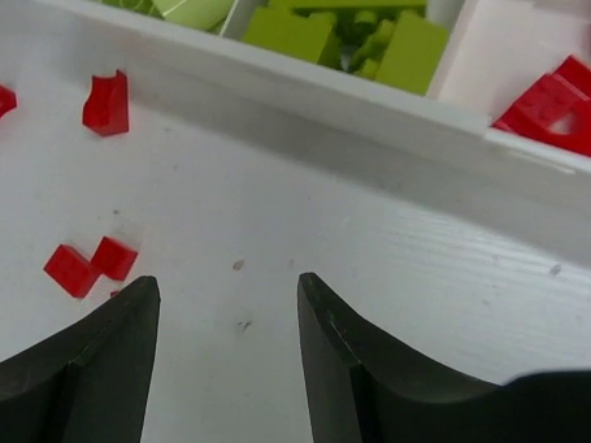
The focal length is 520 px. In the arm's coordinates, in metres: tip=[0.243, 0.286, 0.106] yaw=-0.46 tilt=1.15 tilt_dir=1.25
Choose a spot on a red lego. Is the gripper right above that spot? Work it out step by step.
Red lego: at (570, 92)
Spot straight below the gripper: (290, 307)
Gap right in the image ~ 0.116 m
Gap up in the image ~ 0.074 m
Image right, in the arm's axes = (cos(yaw), sin(yaw)) = (cos(-0.46), sin(-0.46)) = (0.896, -0.444)
Image up, in the arm's axes = (-sin(yaw), cos(yaw)) = (0.444, 0.896)
Move = gap right * image right + gap up * image up = 0.116 * (0.896, -0.444) + 0.074 * (0.444, 0.896) = (0.137, 0.015) m
Target = tip + move = (0.243, 0.286) + (0.137, 0.015) = (0.380, 0.301) m
Distance to move = sqrt(0.137**2 + 0.015**2) = 0.138 m
Lined up (within 0.02 m)? 0.138 >= 0.02, so no
